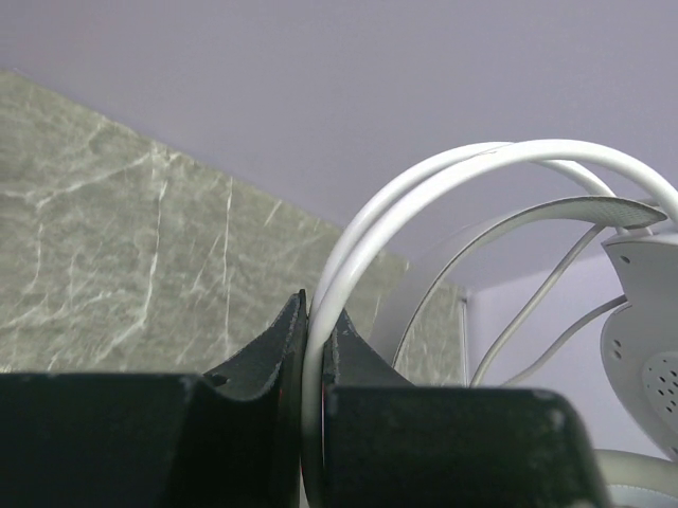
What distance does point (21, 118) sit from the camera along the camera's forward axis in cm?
50.5

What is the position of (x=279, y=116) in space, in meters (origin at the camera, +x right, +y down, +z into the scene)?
(-0.079, -0.188, 0.557)

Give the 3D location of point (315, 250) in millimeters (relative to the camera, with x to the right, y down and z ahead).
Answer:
(-39, -11, 727)

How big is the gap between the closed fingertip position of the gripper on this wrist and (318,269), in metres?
0.570

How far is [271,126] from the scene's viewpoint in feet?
1.877

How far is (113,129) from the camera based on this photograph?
57.1 cm

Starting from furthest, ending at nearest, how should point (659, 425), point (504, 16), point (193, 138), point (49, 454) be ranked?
1. point (193, 138)
2. point (504, 16)
3. point (659, 425)
4. point (49, 454)

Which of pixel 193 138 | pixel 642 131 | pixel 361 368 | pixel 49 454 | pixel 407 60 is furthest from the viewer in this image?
pixel 193 138

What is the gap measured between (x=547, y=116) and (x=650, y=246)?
406 mm

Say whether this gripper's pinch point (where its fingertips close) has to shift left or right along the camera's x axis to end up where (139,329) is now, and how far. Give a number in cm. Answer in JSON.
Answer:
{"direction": "left", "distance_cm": 24.1}

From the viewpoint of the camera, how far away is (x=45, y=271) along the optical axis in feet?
1.542

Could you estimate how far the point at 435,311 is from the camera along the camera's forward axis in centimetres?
88.0

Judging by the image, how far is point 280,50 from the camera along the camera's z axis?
0.465 m

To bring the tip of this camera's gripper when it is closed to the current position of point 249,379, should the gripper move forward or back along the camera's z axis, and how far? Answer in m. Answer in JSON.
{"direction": "back", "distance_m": 0.076}

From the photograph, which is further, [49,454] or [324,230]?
[324,230]

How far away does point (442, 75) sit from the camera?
0.473 metres

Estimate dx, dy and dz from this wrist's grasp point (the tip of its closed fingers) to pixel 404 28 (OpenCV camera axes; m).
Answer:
(0.075, -0.255, 0.278)

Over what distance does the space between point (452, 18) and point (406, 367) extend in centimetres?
57.6

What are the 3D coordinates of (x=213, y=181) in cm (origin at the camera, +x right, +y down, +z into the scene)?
(-19.3, -11.7, 64.3)

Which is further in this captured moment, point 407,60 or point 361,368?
point 407,60

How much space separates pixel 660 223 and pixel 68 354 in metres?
0.536

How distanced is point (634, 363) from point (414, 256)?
654mm

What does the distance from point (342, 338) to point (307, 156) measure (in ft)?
1.805

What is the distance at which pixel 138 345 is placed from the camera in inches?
19.93

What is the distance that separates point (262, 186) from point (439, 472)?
0.692m

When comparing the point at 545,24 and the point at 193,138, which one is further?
the point at 193,138

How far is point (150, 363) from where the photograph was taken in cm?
50.9
